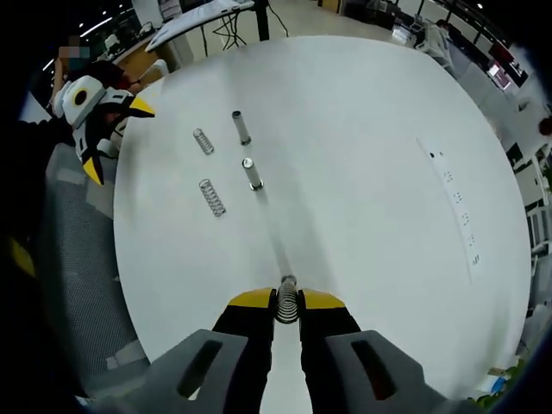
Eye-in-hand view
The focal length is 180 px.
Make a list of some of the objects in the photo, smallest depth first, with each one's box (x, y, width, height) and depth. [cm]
metal pin: [242, 158, 22, 33], 17.1 cm
metal pin: [232, 110, 19, 36], 23.6 cm
white desk: [115, 36, 415, 378], 25.0 cm

